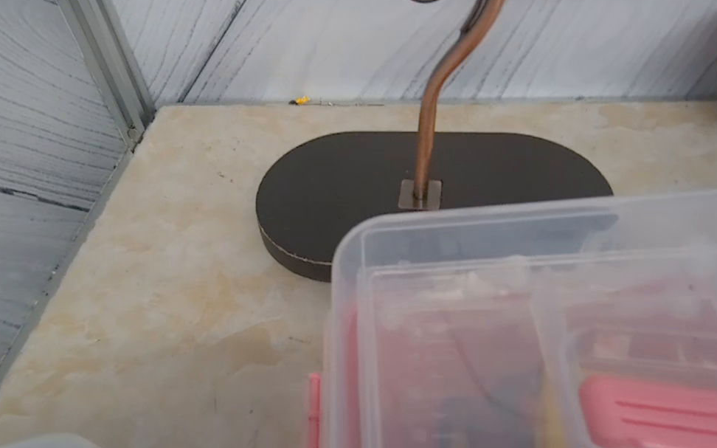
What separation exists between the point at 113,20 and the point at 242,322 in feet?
0.94

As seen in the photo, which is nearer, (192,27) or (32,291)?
(32,291)

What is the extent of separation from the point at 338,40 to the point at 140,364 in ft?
0.91

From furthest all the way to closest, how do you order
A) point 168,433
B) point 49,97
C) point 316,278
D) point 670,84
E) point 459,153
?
point 670,84 → point 49,97 → point 459,153 → point 316,278 → point 168,433

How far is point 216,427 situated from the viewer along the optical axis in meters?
0.24

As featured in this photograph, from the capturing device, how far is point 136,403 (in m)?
0.24

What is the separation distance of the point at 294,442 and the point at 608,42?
0.34m

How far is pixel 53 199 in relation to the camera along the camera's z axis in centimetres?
36.6

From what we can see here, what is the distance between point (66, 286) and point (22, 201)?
0.09 meters

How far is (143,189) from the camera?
35.8 cm

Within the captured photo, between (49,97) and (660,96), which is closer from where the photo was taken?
(49,97)

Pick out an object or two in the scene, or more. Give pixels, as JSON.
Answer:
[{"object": "pink box", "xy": [477, 392]}]

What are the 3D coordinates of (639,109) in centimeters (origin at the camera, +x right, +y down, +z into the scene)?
(18.5, -6.9, 38.2)

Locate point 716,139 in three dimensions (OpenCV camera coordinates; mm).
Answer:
(221, -47, 362)

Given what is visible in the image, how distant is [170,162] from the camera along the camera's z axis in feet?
1.24

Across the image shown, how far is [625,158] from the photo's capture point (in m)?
0.35

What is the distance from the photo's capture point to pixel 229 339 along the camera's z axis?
0.885 ft

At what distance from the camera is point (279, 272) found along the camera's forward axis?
0.982 feet
